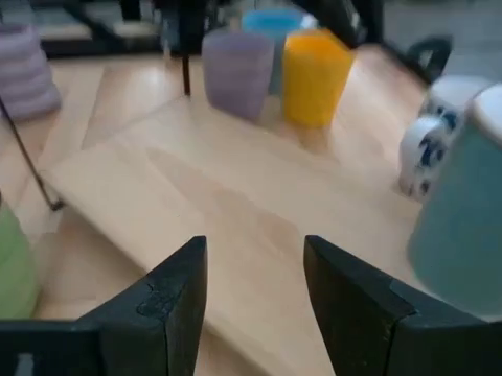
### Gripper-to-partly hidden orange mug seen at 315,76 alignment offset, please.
right 9.6 centimeters; up 4.1 centimeters

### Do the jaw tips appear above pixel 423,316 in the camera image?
yes

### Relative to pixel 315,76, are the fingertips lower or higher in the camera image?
lower

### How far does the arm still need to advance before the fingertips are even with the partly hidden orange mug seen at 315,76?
approx. 34.0 centimeters

